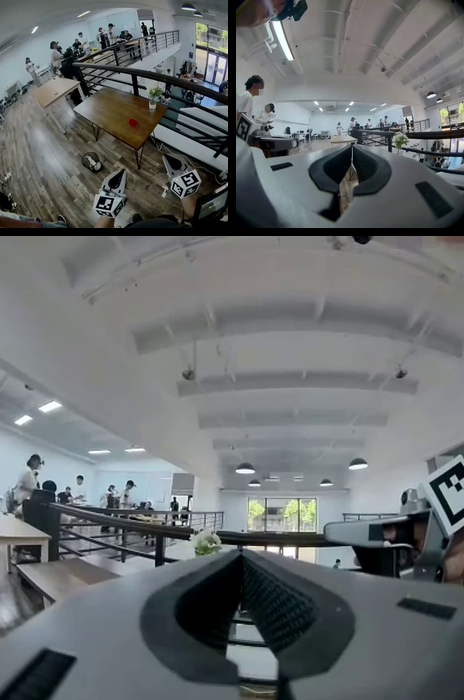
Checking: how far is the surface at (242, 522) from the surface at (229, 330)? 5.6 metres
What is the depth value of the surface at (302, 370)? 3.1 metres
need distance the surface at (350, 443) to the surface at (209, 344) 5.5 metres
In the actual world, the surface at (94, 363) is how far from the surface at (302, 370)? 3.5 metres
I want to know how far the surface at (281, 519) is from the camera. 6.1 metres
